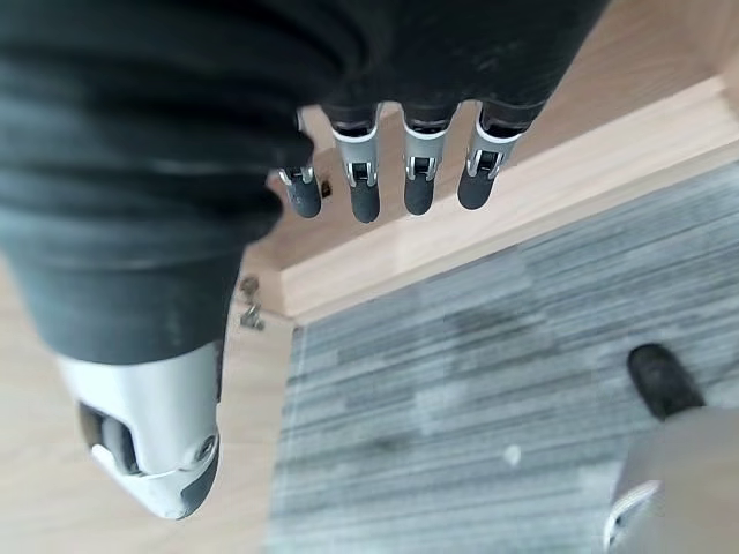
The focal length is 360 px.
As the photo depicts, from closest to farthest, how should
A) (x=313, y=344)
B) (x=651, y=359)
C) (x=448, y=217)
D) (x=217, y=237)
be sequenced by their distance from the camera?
(x=217, y=237), (x=651, y=359), (x=448, y=217), (x=313, y=344)

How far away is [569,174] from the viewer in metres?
0.572

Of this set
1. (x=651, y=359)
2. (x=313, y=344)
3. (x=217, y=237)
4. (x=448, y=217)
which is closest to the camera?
(x=217, y=237)

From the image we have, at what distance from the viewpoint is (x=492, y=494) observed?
565mm

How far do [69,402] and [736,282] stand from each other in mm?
851

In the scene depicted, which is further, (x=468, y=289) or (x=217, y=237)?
(x=468, y=289)

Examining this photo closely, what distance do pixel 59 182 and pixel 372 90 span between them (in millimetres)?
58

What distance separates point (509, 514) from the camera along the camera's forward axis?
54.9 centimetres

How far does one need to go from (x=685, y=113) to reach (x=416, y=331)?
517 mm

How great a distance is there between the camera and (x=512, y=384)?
0.589 m

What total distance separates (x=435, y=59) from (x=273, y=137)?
0.113ft

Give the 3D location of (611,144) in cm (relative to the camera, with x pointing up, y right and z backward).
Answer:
(22.8, 39.4, -55.5)

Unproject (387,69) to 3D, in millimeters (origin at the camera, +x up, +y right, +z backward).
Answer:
(43, 7, -70)

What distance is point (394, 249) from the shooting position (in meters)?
0.681

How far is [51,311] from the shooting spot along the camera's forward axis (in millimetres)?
59

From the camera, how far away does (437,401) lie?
2.087 feet

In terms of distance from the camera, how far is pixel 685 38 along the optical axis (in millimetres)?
509

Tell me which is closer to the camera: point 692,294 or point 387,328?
point 692,294

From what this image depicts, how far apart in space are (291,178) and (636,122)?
0.631 m

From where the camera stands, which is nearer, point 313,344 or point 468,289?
point 468,289

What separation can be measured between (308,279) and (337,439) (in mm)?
320

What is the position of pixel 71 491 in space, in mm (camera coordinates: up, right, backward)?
(-212, -303, -388)

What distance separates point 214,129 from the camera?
51mm
